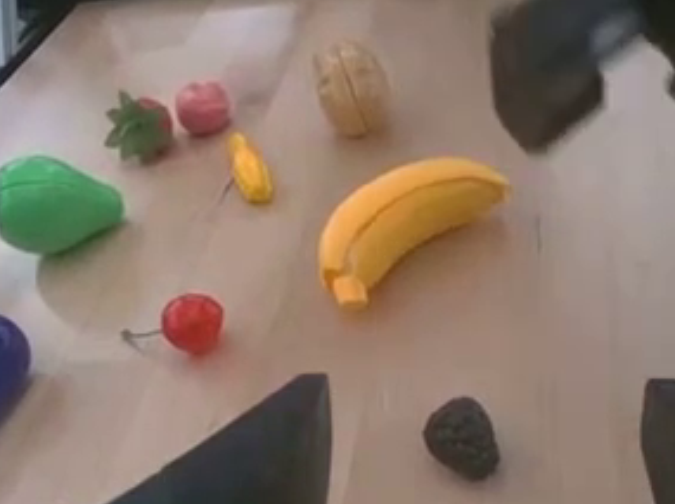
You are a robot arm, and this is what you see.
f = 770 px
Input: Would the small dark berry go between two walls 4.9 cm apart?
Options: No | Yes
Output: Yes
